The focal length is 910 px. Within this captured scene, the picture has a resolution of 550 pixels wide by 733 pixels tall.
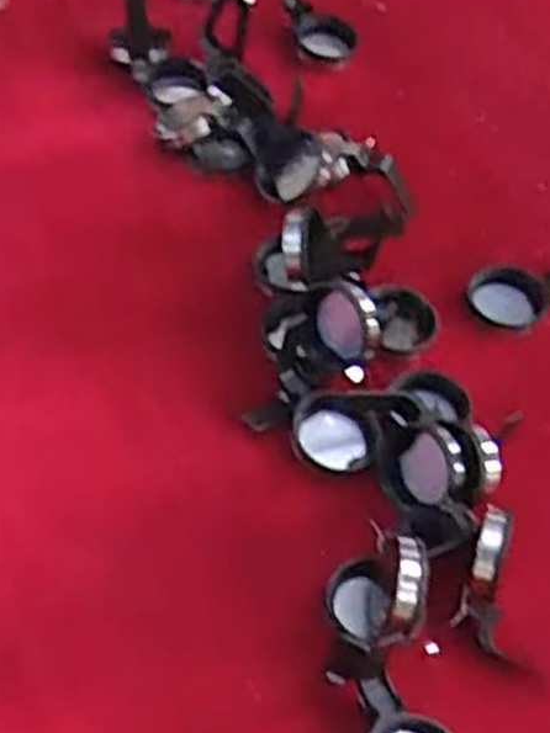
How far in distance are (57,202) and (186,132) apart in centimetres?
15.5

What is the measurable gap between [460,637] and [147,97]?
0.658 meters

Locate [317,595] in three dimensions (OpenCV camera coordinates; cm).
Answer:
(3.2, 17.2, 66.6)

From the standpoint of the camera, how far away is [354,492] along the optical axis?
727 millimetres

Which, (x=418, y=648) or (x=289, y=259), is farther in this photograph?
(x=289, y=259)

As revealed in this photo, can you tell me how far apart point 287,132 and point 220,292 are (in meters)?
0.194

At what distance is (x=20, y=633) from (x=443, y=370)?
1.384 feet

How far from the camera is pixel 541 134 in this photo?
1097 mm

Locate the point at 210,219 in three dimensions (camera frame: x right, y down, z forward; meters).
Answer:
(-0.062, -0.135, 0.880)

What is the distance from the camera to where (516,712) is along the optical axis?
645 millimetres

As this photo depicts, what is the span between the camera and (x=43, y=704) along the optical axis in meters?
0.585

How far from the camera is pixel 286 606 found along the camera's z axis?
0.649 m

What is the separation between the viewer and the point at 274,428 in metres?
0.762

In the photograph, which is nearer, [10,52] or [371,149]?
[371,149]

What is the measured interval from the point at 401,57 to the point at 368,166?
27.6 cm

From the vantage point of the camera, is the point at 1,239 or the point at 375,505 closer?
the point at 375,505

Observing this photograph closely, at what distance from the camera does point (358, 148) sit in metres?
0.898

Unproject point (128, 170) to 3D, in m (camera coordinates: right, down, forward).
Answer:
(-0.146, -0.191, 0.928)

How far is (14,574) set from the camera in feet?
2.144

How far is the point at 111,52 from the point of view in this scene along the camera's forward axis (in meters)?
1.026

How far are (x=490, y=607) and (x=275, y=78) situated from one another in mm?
770

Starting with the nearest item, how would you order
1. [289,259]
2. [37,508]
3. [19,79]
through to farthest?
1. [37,508]
2. [289,259]
3. [19,79]

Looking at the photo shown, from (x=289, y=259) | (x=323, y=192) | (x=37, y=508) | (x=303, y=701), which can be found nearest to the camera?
(x=303, y=701)
